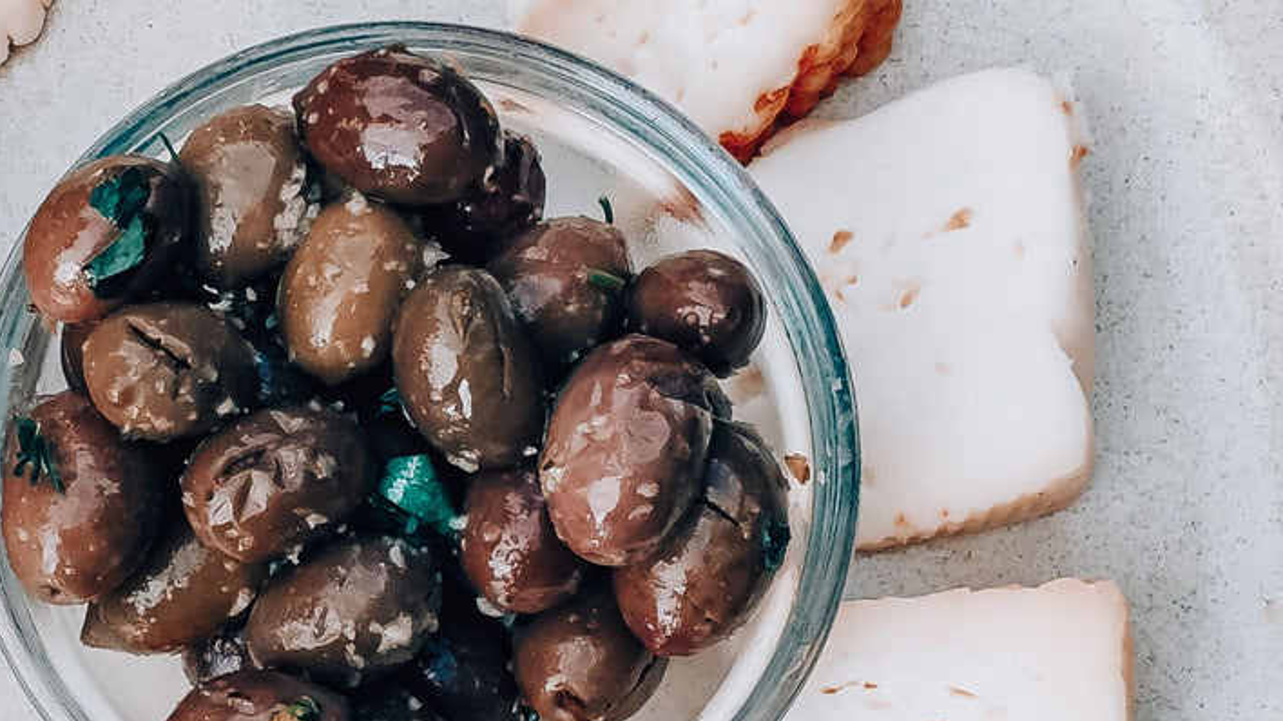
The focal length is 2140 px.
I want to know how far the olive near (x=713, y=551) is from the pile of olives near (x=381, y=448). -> 3.9 cm
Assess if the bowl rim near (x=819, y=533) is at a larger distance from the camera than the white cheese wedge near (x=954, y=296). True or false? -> false
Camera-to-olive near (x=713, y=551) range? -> 22.0 cm
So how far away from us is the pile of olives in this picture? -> 23.6 cm
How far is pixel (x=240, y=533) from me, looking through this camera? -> 22.0 cm
